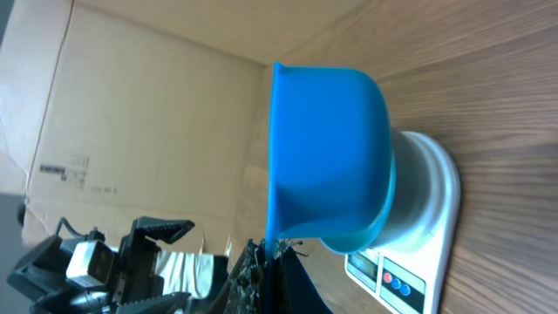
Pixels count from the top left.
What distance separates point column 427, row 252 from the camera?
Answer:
Looks like 301 millimeters.
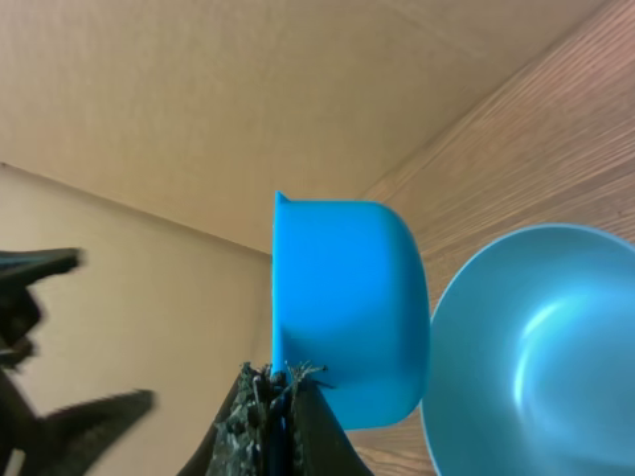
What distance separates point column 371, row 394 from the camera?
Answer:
Looks like 101 millimeters.
